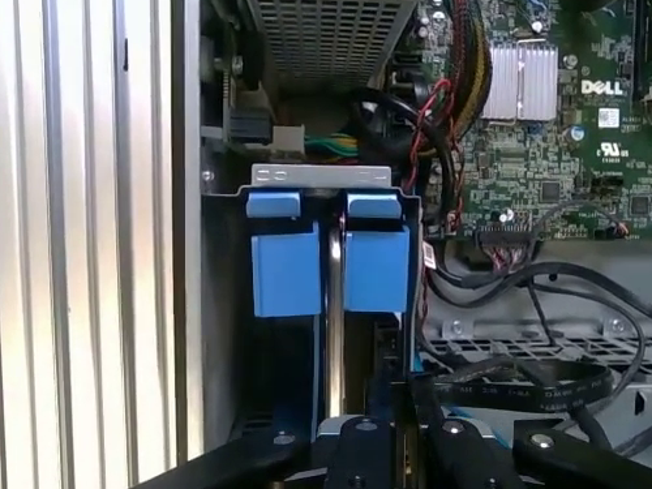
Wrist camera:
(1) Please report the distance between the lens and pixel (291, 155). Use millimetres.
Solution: 214 millimetres.
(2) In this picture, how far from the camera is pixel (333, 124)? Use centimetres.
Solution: 29 centimetres.
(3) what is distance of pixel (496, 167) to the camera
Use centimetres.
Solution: 30 centimetres.
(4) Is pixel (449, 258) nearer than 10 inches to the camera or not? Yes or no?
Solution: No.
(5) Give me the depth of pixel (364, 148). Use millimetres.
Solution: 245 millimetres.
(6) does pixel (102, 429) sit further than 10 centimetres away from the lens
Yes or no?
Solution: Yes.
